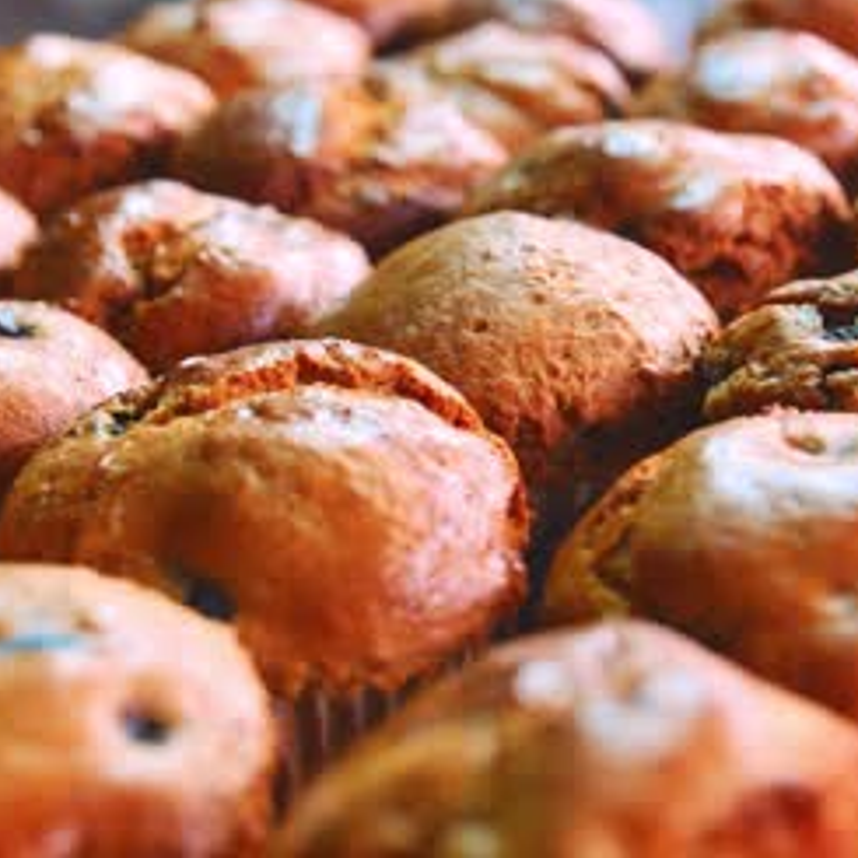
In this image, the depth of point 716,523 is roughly 38.7 centimeters.
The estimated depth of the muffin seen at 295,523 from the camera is 40.0 centimeters.
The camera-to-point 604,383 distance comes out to 46.2 centimeters.
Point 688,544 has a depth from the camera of 38.7 centimeters.
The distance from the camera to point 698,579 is 38.3 centimeters.
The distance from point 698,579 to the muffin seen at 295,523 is 5.7 centimeters.
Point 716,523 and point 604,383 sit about 7.8 centimeters from each other.
